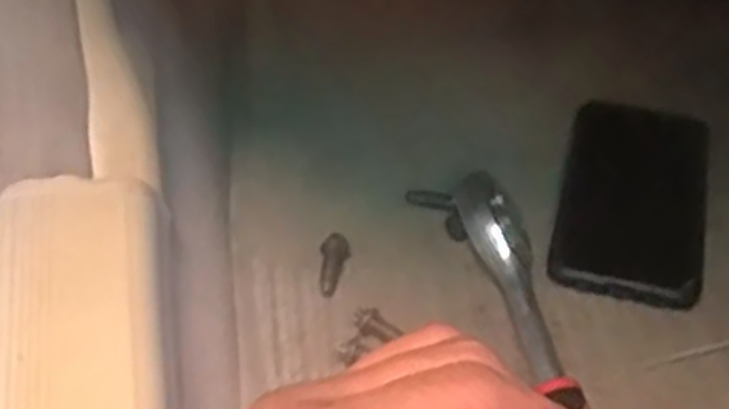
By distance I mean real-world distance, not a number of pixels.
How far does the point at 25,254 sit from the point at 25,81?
0.08 meters

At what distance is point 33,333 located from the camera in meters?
0.37

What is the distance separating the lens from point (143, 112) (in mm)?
447

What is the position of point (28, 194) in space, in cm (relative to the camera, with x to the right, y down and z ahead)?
(-13.9, -0.4, 40.7)

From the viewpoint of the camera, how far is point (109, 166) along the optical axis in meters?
0.43

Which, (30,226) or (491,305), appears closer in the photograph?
(30,226)

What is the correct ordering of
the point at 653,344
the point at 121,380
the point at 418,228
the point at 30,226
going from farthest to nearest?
the point at 418,228, the point at 653,344, the point at 30,226, the point at 121,380

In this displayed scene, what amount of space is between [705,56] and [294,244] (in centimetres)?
34.2

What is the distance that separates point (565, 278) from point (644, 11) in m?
0.28

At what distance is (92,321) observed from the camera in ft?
1.21

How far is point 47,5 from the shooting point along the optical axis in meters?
0.42

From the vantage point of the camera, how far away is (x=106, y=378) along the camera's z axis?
35.7cm

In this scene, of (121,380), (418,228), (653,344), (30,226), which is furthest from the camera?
(418,228)

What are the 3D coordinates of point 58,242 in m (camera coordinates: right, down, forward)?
(-0.123, 0.015, 0.393)

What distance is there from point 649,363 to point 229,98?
0.30 meters

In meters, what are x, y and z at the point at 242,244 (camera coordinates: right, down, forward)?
(-0.067, 0.022, 0.538)

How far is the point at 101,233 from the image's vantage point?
0.40 metres

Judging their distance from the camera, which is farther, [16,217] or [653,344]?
[653,344]

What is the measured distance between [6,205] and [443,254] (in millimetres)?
245

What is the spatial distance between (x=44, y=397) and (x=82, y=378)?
0.57 inches

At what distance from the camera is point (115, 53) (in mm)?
438

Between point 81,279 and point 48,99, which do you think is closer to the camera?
point 81,279

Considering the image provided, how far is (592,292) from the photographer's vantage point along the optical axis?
52.5 cm
